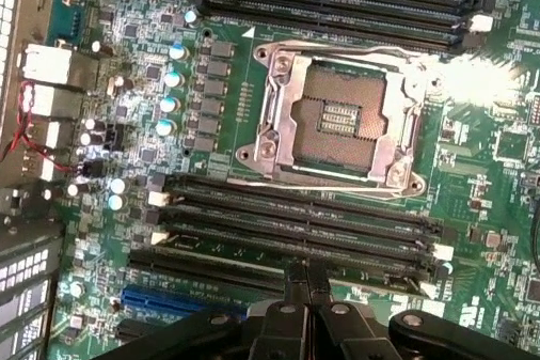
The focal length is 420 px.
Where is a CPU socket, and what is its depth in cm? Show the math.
Pixel: (338, 121)
Edges: (262, 112), (417, 124)
Apparent size = sqrt((417 - 262)**2 + (124 - 112)**2) = 155 px
True size ~ 8.1 cm
Depth = focal length * true size / apparent size = 420 * 8.1 / 155 = 21.9 cm
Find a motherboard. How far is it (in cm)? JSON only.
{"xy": [531, 138], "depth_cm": 21.8}
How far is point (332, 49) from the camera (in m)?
0.223
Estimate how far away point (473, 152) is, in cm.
22.0
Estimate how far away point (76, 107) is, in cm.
23.2
